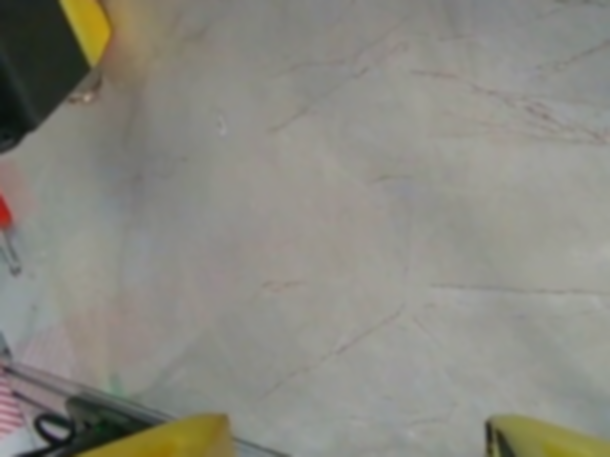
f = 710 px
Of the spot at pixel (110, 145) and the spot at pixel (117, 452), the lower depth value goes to the spot at pixel (117, 452).
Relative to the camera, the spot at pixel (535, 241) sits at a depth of 19.3 cm.
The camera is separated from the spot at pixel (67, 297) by 52.2 cm.
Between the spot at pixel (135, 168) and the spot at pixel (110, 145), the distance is 2.5 cm.
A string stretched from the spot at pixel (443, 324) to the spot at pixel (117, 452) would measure 16.6 cm.
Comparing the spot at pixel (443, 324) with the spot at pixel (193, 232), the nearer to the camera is the spot at pixel (443, 324).
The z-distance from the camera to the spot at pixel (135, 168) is 36.0 cm.
